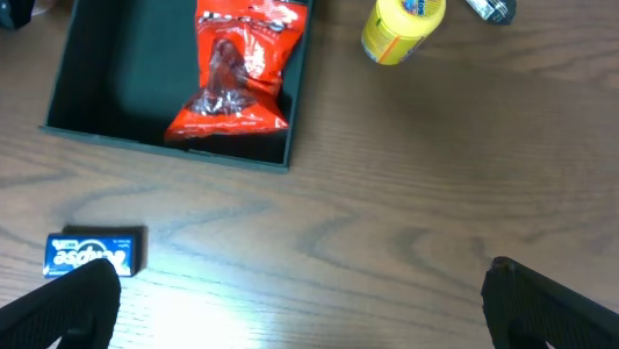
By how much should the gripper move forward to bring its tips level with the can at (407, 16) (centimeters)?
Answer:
25.3 cm
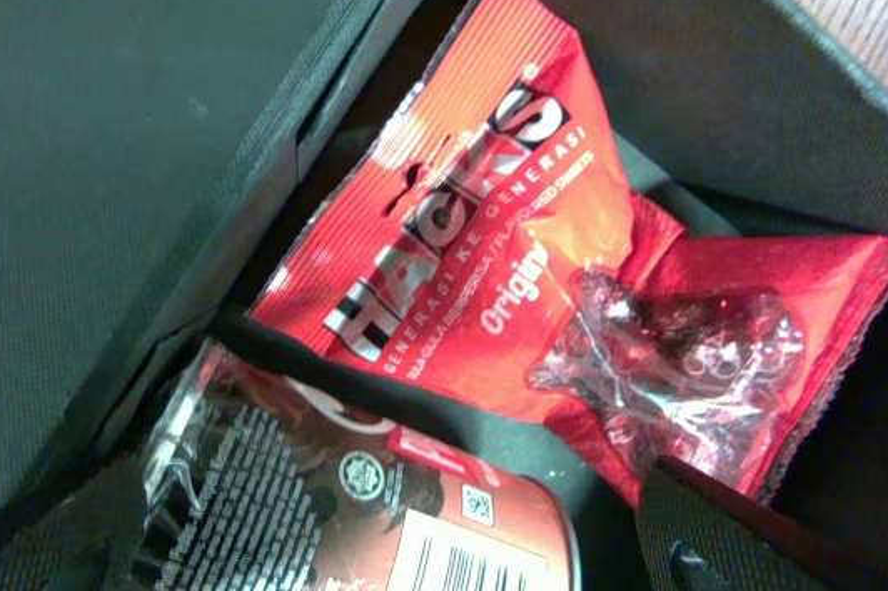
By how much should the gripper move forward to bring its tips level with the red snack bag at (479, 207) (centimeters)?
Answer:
6.2 cm
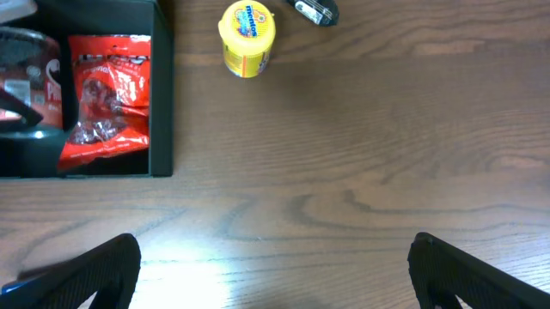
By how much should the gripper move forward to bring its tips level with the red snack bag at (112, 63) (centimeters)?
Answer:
24.7 cm
